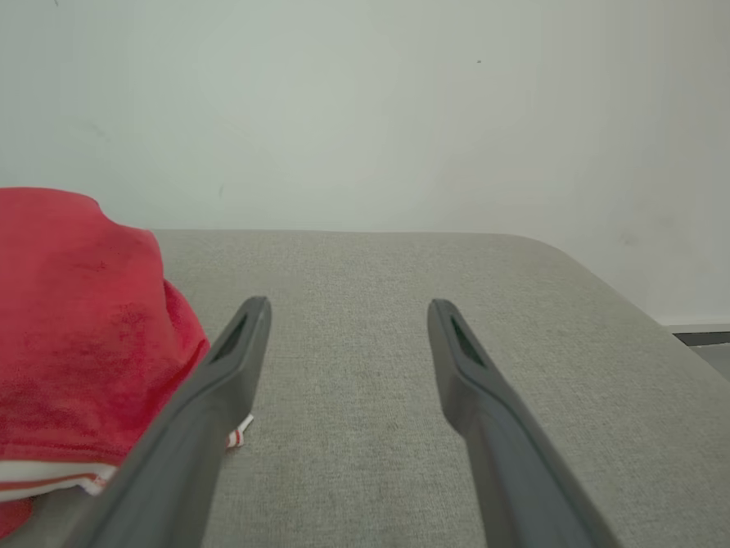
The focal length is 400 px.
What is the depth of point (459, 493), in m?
0.19
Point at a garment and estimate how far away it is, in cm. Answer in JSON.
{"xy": [18, 337], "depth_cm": 14.2}
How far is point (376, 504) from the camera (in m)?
0.19
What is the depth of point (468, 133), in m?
0.61
